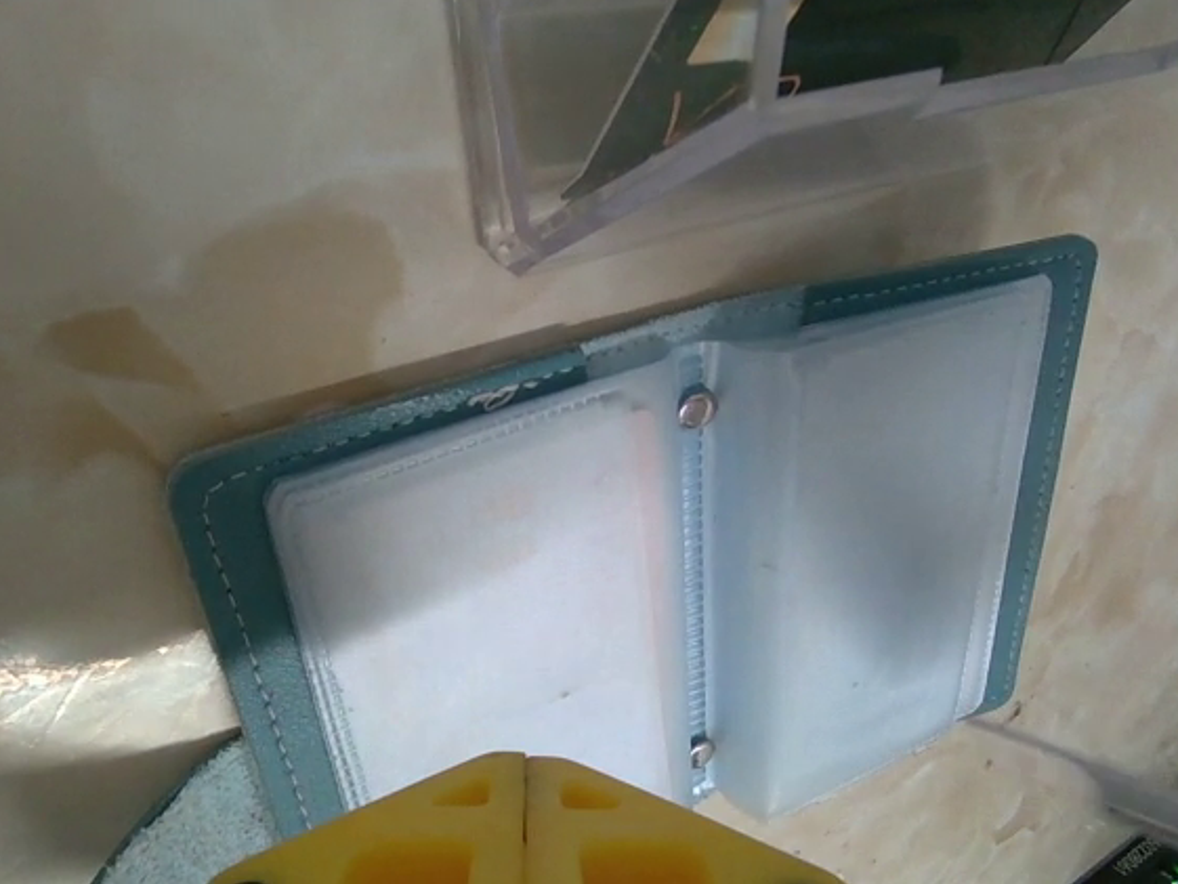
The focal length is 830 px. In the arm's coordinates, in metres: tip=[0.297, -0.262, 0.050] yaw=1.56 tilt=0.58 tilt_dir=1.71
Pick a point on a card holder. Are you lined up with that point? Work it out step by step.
Card holder: at (492, 595)
Where the gripper would land: (420, 681)
Offset right in the image: about 0.012 m
Offset up in the image: about 0.011 m
Image right, in the arm's axes = (cos(yaw), sin(yaw)) = (cos(1.56), sin(1.56)) = (0.011, 1.000)
Image up, in the arm's axes = (-sin(yaw), cos(yaw)) = (-1.000, 0.011)
Move = offset right * image right + offset up * image up = 0.012 * (0.011, 1.000) + 0.011 * (-1.000, 0.011) = (-0.011, 0.012) m
Target = tip + move = (0.297, -0.262) + (-0.011, 0.012) = (0.286, -0.250) m
Distance to move = sqrt((-0.011)^2 + 0.012^2) = 0.016 m
Lined up (within 0.02 m)? 0.016 < 0.02, so yes
